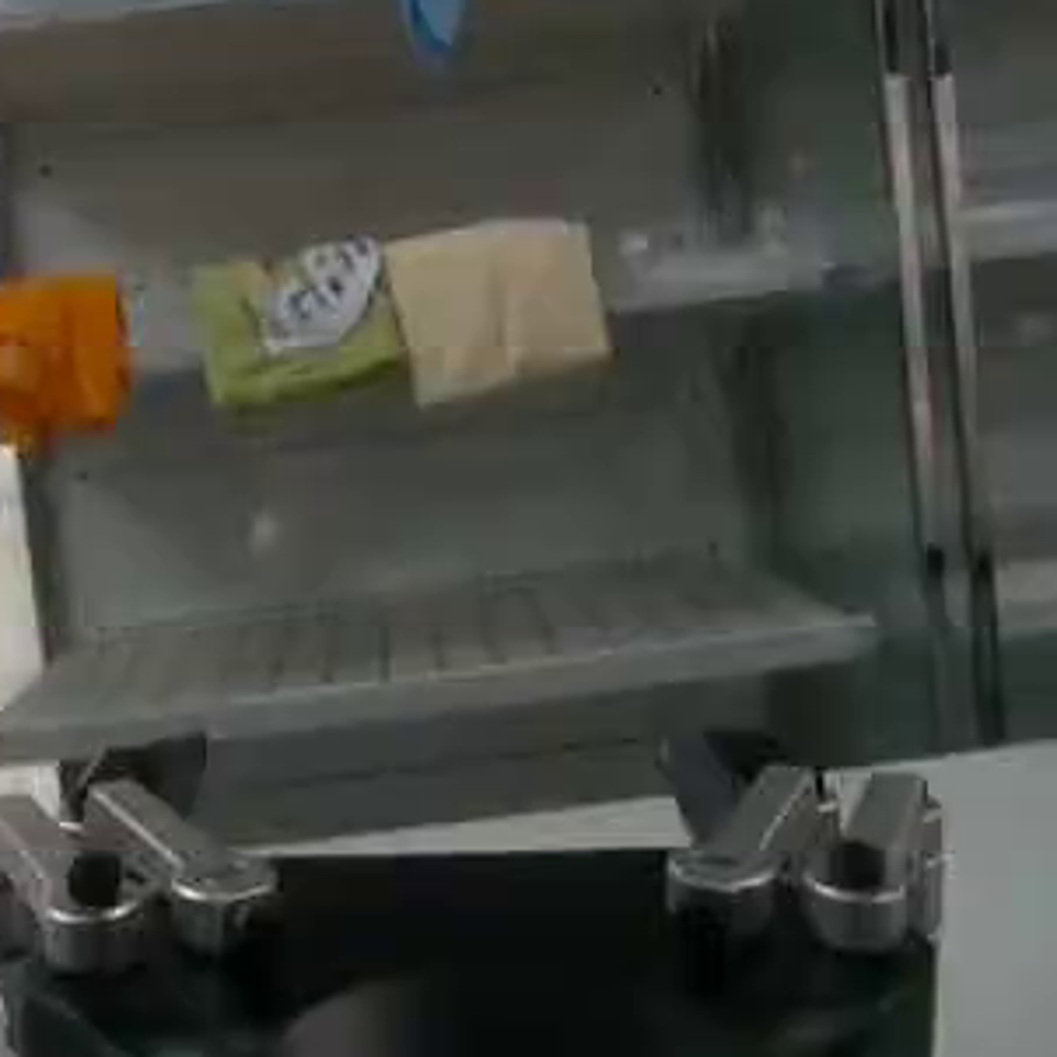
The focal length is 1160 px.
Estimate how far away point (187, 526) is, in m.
1.491
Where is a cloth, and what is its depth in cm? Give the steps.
Position in the image: (491, 281)
Edge pixels: (404, 325), (593, 287)
Apparent size = sqrt((593 - 404)^2 + (325 - 287)^2) = 193 px
Real size: about 18.3 cm
Depth = focal length * real size / apparent size = 1160 * 18.3 / 193 = 110.0 cm
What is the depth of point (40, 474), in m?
1.487
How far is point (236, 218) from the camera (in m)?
1.486
